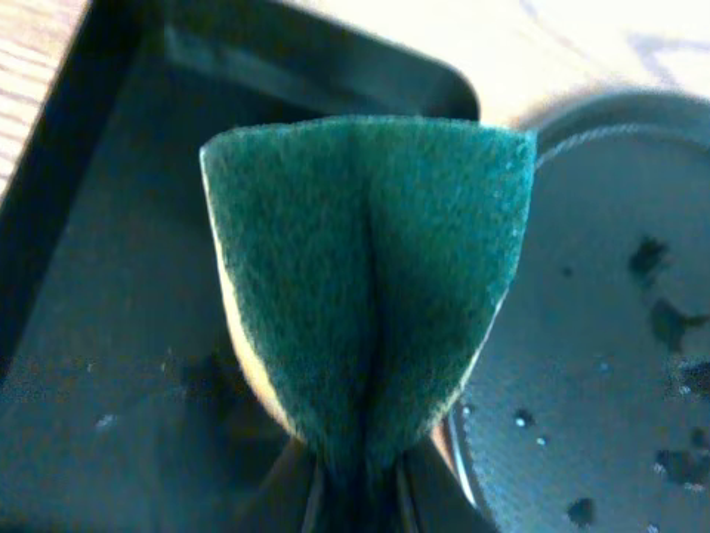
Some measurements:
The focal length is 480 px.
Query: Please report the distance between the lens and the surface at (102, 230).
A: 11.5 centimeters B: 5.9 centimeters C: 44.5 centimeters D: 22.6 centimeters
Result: D
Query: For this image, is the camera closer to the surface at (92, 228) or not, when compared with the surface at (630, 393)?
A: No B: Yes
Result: B
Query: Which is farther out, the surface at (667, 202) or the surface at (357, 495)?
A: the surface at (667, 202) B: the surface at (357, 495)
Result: A
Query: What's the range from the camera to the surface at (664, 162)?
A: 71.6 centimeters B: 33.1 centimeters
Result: B
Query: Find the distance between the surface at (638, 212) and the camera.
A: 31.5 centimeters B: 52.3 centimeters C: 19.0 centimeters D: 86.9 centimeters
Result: A
